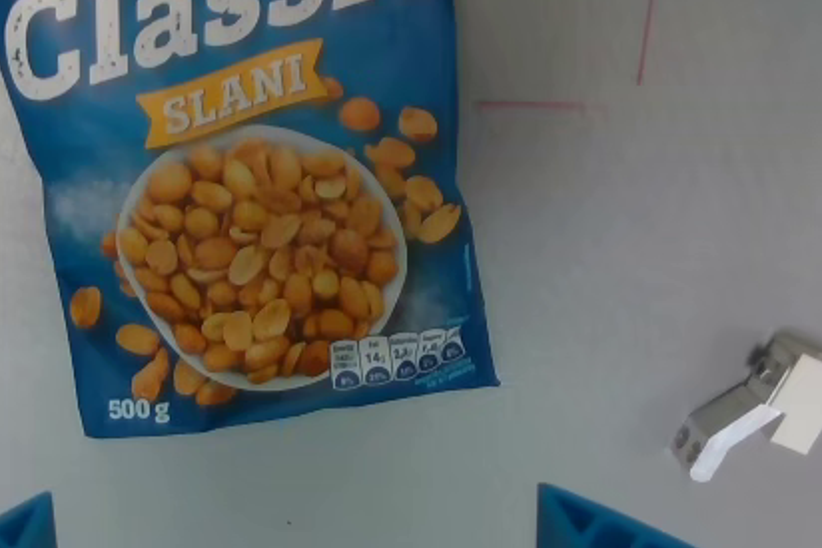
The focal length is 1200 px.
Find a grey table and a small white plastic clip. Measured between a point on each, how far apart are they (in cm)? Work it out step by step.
Grey table: pixel (300, 541), depth ≈ 55.5 cm
Small white plastic clip: pixel (763, 405), depth ≈ 50.6 cm
Gap in the image plane ≈ 20.2 cm
Depth gap = 55.5 - 50.6 = 4.9 cm
Total distance = √(gap in the image plane² + depth gap²) = √(20.2² + 4.9²) = 20.8 cm
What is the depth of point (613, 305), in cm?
50.6
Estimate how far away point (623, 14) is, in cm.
45.3
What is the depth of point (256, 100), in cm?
40.8
